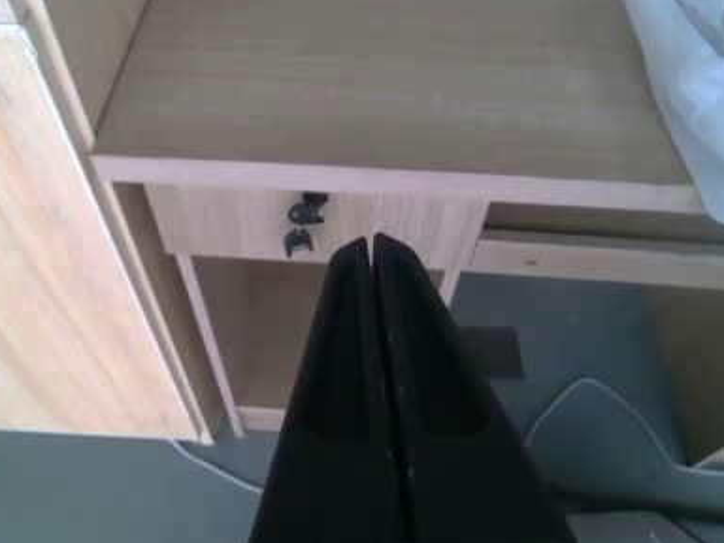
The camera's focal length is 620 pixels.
[request] What's the depth to the drawer lock at (302, 219), in millimetres? Leave out the unit.
[reply] 487
[request] Point (464, 249) or point (132, 327): which one is nearer the camera?
[reply] point (464, 249)
[request] Looking at this photo, what's the depth of point (312, 93), in millimetres? Leave out the unit.
[reply] 493
[request] For the log: distance between the drawer lock at (302, 219) and point (61, 246), in millimetres? Leave out the unit.
[reply] 224
[request] Could you tell me how far apart point (132, 327) and point (464, 249) really are, in millimetres? Leave out the unit.
[reply] 358
[request] I want to know how far point (304, 104) is from the camera. Give it in millimetres. Leave out the unit.
[reply] 486
[request] Which sits further from the lens, point (511, 225) or point (525, 155)?
[reply] point (511, 225)
